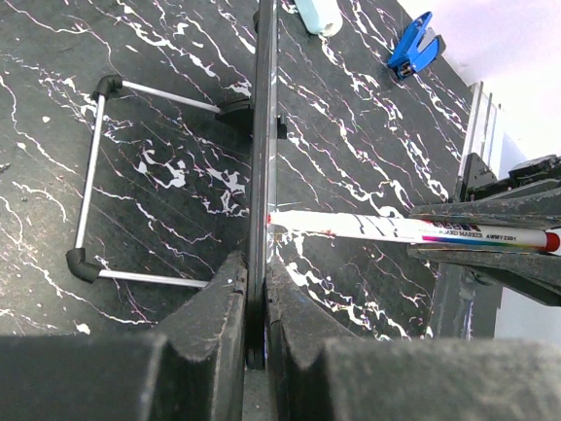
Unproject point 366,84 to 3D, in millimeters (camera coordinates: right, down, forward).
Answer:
(110, -163, 547)

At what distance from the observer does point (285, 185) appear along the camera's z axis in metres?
0.405

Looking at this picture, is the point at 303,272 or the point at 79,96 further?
the point at 303,272

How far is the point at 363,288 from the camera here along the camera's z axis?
0.427 meters

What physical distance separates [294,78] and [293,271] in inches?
8.55

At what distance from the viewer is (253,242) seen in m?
0.128

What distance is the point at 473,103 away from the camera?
739mm

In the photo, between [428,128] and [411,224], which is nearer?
[411,224]

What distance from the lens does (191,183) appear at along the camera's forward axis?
0.341 m

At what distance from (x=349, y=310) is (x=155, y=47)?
0.299 metres

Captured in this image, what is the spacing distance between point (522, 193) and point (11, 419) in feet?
0.728

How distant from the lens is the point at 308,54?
1.619 feet

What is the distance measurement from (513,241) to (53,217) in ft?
0.866

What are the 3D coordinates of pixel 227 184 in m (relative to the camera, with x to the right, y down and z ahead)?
(-0.047, -0.023, 0.364)

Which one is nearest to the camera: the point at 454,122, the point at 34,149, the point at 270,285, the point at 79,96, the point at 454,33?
the point at 270,285

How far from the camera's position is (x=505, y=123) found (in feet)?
2.595

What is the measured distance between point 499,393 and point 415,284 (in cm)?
47.8

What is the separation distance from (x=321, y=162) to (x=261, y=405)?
0.244 meters

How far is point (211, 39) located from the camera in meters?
0.404

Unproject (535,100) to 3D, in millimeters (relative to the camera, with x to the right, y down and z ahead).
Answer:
(453, -196, 762)

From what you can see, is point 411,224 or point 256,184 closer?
point 256,184

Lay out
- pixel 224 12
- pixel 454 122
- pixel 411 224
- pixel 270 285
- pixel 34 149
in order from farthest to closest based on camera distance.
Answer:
pixel 454 122, pixel 224 12, pixel 34 149, pixel 411 224, pixel 270 285

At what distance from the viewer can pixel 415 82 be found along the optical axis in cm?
63.2
